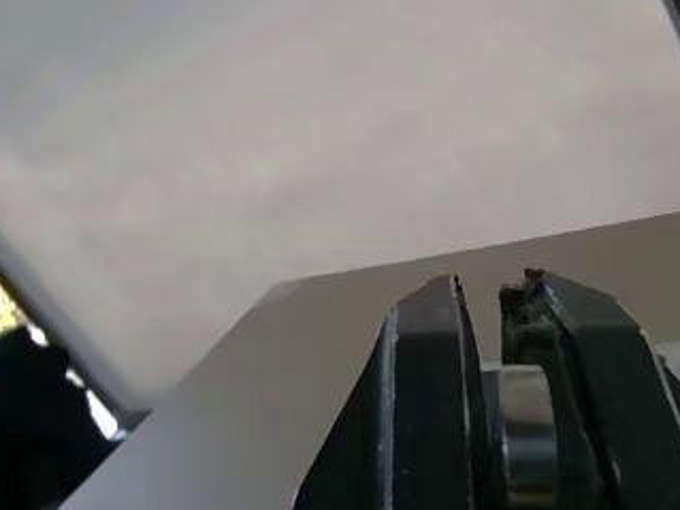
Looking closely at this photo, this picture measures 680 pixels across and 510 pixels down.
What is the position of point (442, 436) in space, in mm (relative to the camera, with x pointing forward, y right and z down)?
(67, 8, 14)

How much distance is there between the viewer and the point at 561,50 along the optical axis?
2.679 ft

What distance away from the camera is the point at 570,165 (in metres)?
0.880

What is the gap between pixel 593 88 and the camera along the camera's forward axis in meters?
0.818

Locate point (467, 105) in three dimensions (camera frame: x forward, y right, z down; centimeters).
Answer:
(91.5, 14.1, -16.5)

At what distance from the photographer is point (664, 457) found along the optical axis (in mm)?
65

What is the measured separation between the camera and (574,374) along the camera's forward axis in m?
0.075

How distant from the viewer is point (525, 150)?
903 millimetres

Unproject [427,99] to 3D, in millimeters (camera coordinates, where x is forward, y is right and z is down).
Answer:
(939, 99, -176)

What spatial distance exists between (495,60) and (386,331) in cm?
82.3

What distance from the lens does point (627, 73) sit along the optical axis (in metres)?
0.792

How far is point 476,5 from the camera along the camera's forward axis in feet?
2.751

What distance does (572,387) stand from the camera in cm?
7.4
